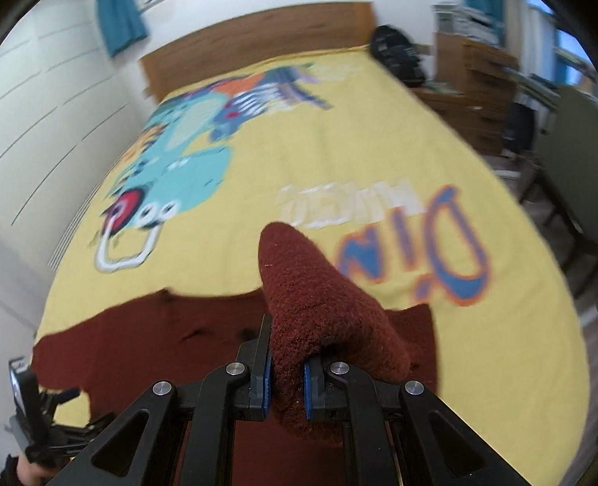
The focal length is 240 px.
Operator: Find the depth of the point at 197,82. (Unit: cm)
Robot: 128.8cm.
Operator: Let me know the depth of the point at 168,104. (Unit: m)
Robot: 1.158m.
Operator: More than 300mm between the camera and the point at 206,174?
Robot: Yes.
